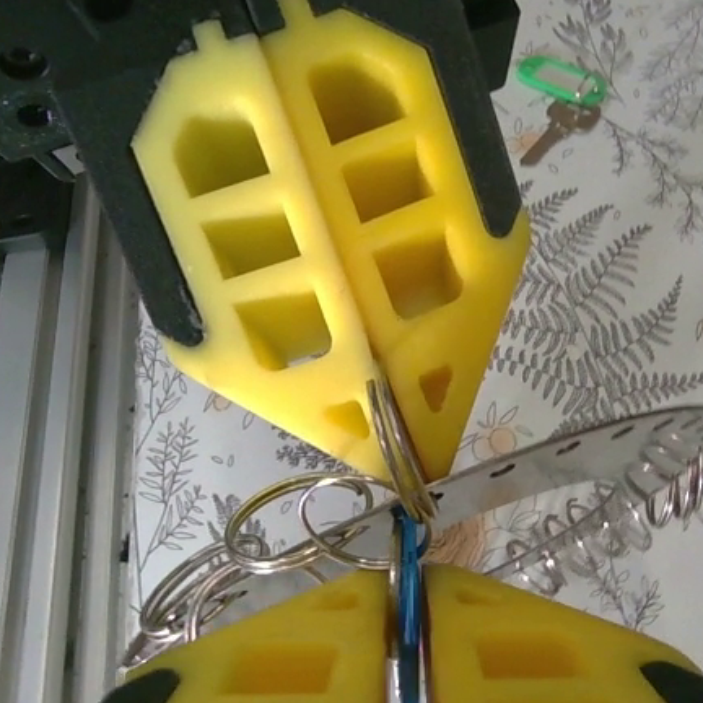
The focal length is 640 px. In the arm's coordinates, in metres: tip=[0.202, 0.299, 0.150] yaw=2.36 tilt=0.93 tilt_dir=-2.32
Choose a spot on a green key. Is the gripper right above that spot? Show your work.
Green key: at (558, 83)
Spot straight below the gripper: (424, 650)
Offset right in the picture ≈ 0.078 m
Offset up in the picture ≈ 0.266 m
Picture right, in the arm's axes = (cos(yaw), sin(yaw)) = (cos(2.36), sin(2.36)) = (-0.710, 0.704)
Picture up, in the arm's axes = (-sin(yaw), cos(yaw)) = (-0.704, -0.710)
Move = offset right × picture right + offset up × picture up = 0.078 × (-0.710, 0.704) + 0.266 × (-0.704, -0.710) = (-0.243, -0.134) m
Target = tip + move = (0.202, 0.299) + (-0.243, -0.134) = (-0.041, 0.165) m
Length of the move = √((-0.243)² + (-0.134)²) = 0.277 m
Lined up (within 0.02 m)? 0.277 ≥ 0.02, so no
